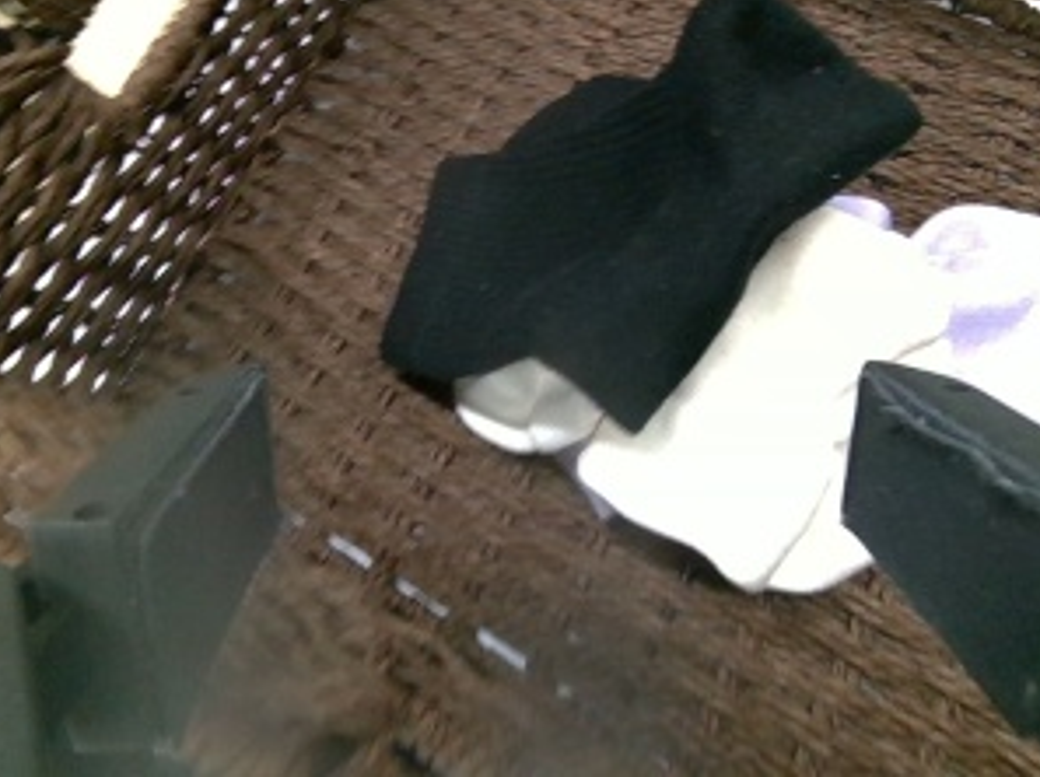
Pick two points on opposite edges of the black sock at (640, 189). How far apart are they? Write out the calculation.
True size ≈ 10.7 cm
Edges: (467, 376), (800, 17)
Size in pixels = √((800 − 467)² + (376 − 17)²) = 490 px
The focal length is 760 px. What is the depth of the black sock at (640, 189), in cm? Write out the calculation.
Distance = focal length × true size ÷ size in pixels = 760 × 10.7 ÷ 490 = 16.6 cm
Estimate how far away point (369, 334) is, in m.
0.245
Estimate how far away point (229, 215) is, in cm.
26.2
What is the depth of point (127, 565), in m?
0.064
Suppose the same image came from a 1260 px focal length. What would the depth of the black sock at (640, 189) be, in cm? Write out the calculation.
Distance = focal length × true size ÷ size in pixels = 1260 × 10.7 ÷ 490 = 27.5 cm
